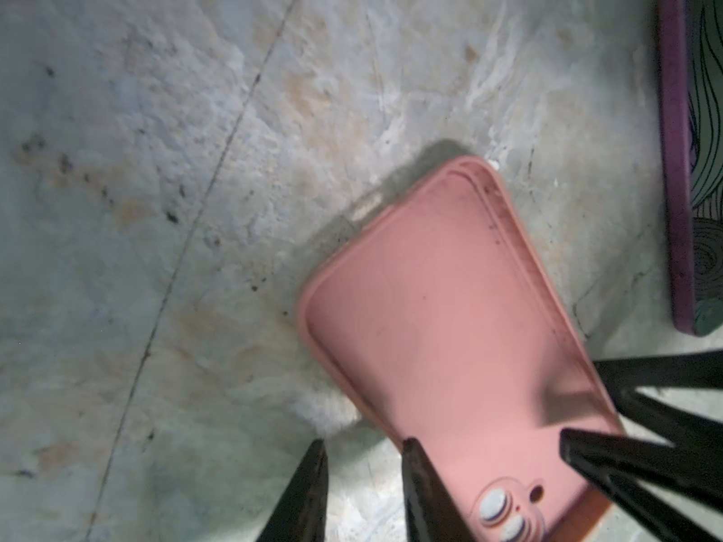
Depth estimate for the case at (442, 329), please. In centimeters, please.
The depth of the case at (442, 329) is 10.3 cm.

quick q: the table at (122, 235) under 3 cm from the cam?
No.

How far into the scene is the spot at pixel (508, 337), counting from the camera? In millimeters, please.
The distance between the lens and the spot at pixel (508, 337) is 113 mm.

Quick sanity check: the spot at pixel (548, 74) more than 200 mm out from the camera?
No.

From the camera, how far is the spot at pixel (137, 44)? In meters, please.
Looking through the camera, the spot at pixel (137, 44) is about 0.070 m away.

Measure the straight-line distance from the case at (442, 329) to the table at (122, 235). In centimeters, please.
The distance from the case at (442, 329) to the table at (122, 235) is 9.3 cm.

